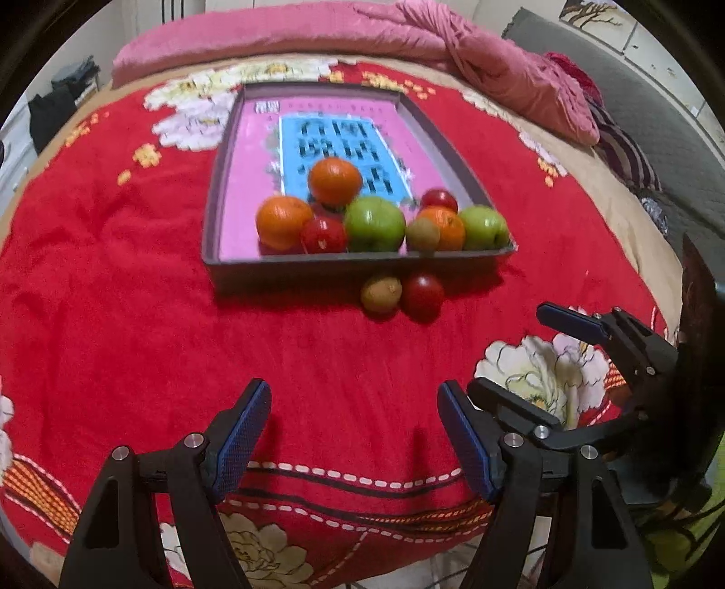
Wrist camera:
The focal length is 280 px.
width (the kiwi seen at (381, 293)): 26 mm
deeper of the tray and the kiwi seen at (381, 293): the tray
